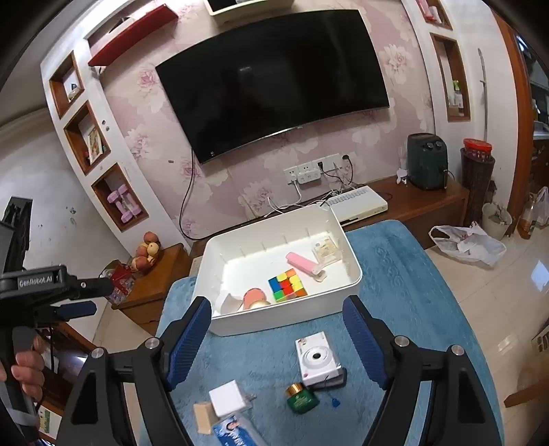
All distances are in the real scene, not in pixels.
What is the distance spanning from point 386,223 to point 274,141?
0.773 m

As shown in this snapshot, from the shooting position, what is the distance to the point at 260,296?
1.373 feet

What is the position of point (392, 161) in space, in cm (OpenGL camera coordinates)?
(71.2, 50.4, -110.7)

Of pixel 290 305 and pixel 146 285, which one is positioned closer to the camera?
pixel 290 305

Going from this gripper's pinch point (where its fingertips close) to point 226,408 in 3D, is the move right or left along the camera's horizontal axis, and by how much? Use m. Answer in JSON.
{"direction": "left", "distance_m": 0.081}

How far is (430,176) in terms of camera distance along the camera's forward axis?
0.887 m

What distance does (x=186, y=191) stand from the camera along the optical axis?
1118 mm

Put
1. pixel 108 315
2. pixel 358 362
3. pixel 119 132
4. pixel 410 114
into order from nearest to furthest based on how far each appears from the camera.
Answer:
pixel 358 362 → pixel 119 132 → pixel 410 114 → pixel 108 315

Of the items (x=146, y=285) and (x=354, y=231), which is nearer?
(x=354, y=231)

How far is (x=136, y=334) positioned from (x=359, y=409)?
1.760 meters

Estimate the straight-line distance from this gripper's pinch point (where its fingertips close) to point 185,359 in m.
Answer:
0.070

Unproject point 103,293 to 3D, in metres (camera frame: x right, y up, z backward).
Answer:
(-0.162, -0.048, -0.143)

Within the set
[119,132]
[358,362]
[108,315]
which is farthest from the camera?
[108,315]

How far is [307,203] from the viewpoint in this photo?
119.5 centimetres

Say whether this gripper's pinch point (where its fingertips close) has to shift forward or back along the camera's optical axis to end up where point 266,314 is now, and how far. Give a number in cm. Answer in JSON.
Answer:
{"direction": "forward", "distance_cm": 19.9}

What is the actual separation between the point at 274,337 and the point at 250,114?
0.932 metres

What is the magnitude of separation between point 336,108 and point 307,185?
46.6cm

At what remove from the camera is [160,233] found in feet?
3.741

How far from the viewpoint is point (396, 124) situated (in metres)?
0.961

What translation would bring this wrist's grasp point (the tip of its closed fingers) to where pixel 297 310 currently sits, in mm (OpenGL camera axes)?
(31, -73, -198)

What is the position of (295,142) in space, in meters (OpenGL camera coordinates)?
(0.091, 0.521, -1.022)

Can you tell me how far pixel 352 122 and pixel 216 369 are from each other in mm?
1207

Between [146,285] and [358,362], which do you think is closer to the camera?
[358,362]

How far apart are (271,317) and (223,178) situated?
0.946m

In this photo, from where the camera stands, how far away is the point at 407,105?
2.903ft

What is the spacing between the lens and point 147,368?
0.055 metres

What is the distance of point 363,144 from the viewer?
104.3 centimetres
